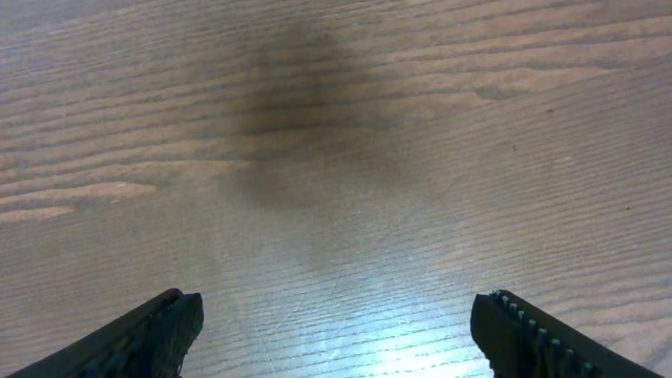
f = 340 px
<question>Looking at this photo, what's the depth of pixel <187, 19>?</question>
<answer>I'd estimate 0.254 meters.</answer>
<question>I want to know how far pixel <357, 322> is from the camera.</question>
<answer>Depth: 0.235 meters.</answer>
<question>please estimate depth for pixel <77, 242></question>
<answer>Pixel <77, 242> sits about 0.240 meters away.</answer>
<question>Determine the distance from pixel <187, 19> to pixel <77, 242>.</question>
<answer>About 0.181 meters.</answer>
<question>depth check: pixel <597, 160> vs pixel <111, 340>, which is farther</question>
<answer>I'd go with pixel <597, 160>.</answer>
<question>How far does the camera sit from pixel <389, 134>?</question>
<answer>0.246 meters.</answer>
